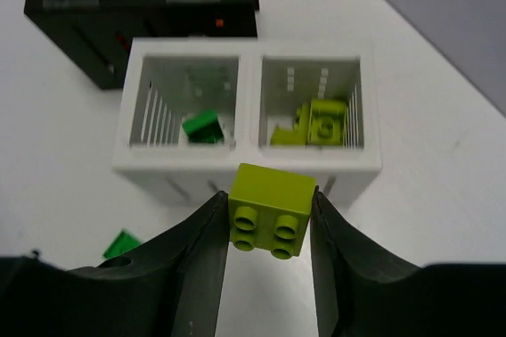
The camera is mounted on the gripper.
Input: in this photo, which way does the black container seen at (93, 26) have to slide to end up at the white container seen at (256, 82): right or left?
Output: right
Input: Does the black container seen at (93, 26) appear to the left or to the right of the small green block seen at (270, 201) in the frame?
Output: left
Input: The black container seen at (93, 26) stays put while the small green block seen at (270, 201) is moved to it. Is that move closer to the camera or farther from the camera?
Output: farther
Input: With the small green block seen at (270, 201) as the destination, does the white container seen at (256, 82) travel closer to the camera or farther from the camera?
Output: closer
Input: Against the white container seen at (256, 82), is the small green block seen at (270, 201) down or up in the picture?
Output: down
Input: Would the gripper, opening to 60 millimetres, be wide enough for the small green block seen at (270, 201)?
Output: yep
